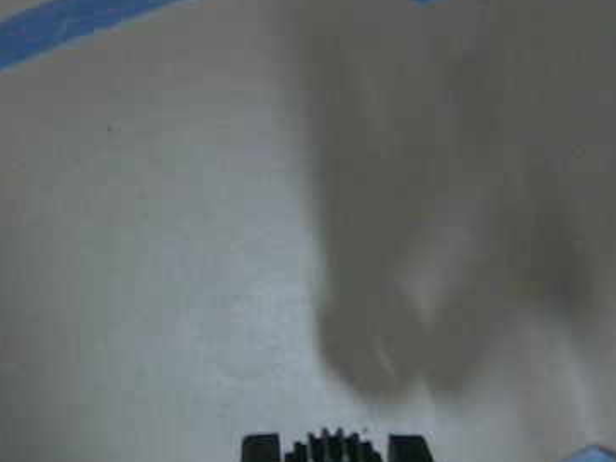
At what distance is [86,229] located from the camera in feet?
0.60

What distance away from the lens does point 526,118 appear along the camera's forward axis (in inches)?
6.20

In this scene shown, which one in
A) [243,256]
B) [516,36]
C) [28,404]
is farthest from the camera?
[28,404]

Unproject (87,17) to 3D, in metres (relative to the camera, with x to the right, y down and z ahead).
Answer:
(-0.048, -0.046, 0.169)

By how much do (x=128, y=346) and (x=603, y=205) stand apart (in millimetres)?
111

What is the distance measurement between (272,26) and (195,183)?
39mm

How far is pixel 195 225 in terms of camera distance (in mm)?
178

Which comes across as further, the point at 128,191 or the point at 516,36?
the point at 128,191

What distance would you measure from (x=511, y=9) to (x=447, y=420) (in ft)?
0.29

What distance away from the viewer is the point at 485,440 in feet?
0.59

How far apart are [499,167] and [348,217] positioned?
33 mm

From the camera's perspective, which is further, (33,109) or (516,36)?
(33,109)

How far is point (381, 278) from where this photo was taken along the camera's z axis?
17.3cm

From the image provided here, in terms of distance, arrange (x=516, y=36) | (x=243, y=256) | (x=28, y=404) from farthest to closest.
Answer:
(x=28, y=404) → (x=243, y=256) → (x=516, y=36)

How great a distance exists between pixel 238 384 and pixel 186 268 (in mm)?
30

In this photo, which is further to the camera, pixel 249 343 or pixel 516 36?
pixel 249 343

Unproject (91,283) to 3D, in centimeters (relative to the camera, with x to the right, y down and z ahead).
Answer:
(-5.2, 1.3, 18.8)

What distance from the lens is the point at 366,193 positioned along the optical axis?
16.8 centimetres

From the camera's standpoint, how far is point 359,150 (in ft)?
0.54

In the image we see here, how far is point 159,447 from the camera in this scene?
197 millimetres

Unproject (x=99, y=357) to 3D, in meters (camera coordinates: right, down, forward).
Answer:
(-0.051, 0.031, 0.193)

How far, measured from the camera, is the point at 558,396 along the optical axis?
0.566 feet
